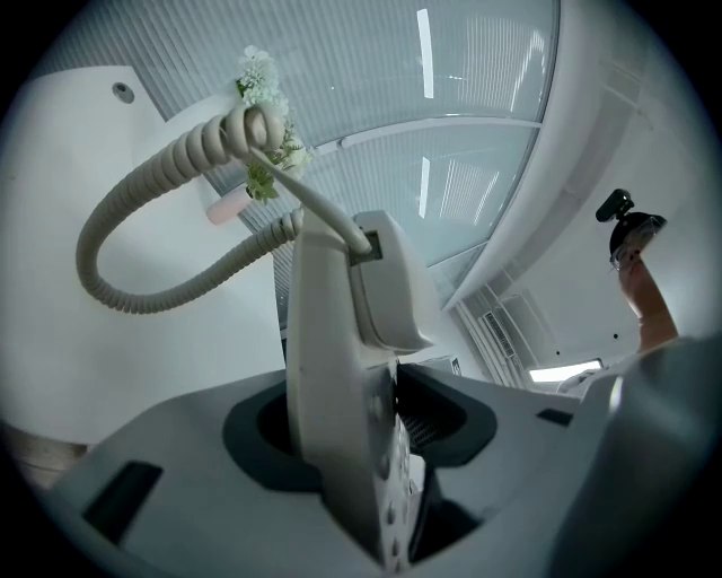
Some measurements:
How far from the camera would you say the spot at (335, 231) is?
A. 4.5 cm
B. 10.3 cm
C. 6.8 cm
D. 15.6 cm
C. 6.8 cm
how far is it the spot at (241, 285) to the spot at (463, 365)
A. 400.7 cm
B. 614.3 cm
A. 400.7 cm
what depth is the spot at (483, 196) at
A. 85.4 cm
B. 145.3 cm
A. 85.4 cm
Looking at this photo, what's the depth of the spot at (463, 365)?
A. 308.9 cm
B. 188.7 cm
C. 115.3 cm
A. 308.9 cm
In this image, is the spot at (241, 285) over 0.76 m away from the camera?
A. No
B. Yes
A. No
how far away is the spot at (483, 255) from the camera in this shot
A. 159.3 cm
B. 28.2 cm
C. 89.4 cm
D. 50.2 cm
A. 159.3 cm
